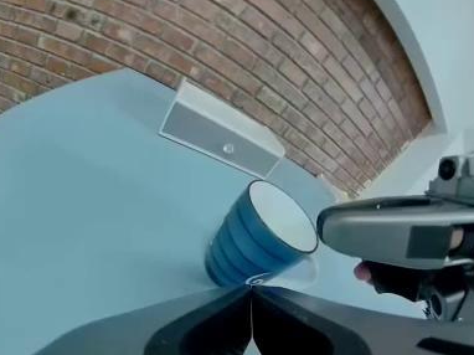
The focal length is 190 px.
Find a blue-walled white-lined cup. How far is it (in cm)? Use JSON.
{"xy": [266, 232], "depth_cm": 12.0}
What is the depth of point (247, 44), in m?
0.478
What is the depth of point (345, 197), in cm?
85.8
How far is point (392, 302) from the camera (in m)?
0.389
